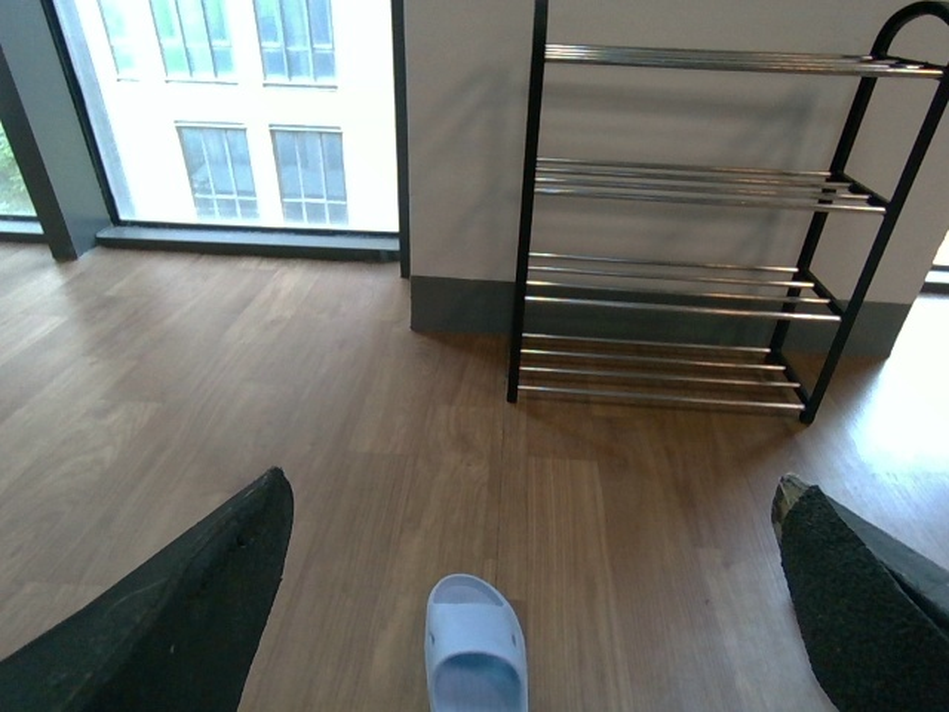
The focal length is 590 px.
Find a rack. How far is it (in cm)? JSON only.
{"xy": [558, 362], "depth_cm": 109.8}
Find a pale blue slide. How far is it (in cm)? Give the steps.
Location: (476, 653)
Edge pixels: (426, 643), (524, 643)
Size in the image = 524 - 426 = 98 px
Physical size ≈ 10.2 cm
Depth = focal length * physical size / size in the image = 590 * 10.2 / 98 = 61.4 cm
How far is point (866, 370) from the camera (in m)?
1.09
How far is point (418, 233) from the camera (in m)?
1.06
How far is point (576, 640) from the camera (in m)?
0.65
